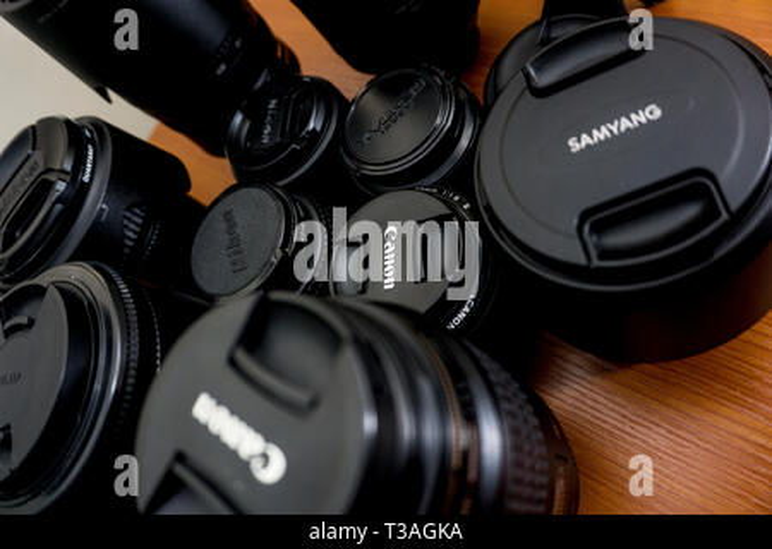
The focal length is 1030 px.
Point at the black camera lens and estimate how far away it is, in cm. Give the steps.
Pixel: (343, 421)
Opposite edges: (148, 400), (566, 445)
Apparent size = √((566 − 148)² + (445 − 400)²) = 420 px
Real size ≈ 11.5 cm
Depth = focal length × real size / apparent size = 1030 × 11.5 / 420 = 28.2 cm
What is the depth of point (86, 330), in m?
0.375
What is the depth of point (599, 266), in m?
0.319
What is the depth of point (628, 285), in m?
0.316
